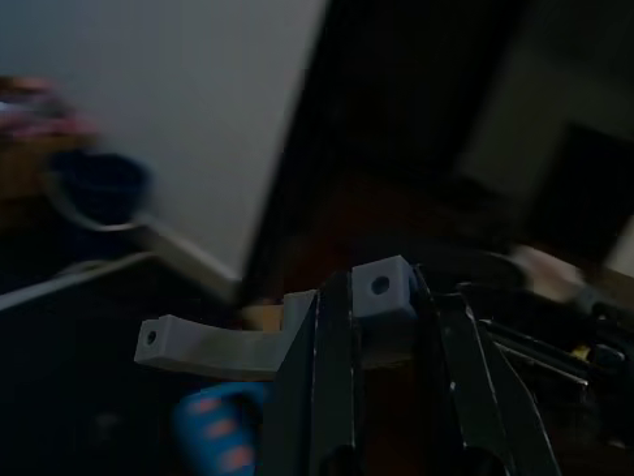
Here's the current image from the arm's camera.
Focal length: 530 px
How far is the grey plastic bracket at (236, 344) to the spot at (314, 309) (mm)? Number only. 42
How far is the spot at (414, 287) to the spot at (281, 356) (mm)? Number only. 38
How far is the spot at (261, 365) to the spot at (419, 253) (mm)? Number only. 486
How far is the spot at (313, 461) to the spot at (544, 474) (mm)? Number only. 29
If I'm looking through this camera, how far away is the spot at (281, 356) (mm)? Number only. 122
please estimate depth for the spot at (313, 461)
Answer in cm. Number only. 6.7
